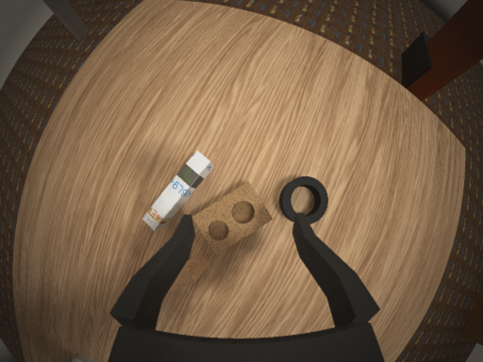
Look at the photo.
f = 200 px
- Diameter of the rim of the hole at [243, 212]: 2.2 cm
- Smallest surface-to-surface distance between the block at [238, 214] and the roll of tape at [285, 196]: 1.4 cm
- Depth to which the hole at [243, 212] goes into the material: 1.1 cm
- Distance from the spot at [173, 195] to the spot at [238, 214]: 6.8 cm
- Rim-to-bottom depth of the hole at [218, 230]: 1.0 cm
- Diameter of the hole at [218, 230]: 2.0 cm
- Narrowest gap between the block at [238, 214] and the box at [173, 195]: 1.9 cm
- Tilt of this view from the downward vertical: 8°
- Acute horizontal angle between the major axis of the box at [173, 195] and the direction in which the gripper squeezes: 50°
